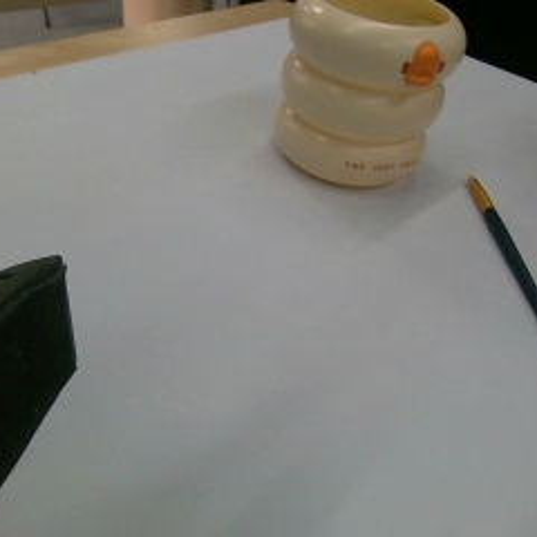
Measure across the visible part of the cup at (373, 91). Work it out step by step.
Actual size ≈ 9.7 cm
Edge pixels: (283, 81), (443, 99)
Apparent size = √((443 - 283)² + (99 - 81)²) = 161 px
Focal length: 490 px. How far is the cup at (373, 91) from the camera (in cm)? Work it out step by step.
Depth = focal length · actual size / apparent size = 490 · 9.7 / 161 = 29.5 cm
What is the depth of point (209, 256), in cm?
25.8
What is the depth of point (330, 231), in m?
0.284
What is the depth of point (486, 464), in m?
0.193
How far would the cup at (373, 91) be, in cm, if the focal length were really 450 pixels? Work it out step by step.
Depth = focal length · actual size / apparent size = 450 · 9.7 / 161 = 27.1 cm
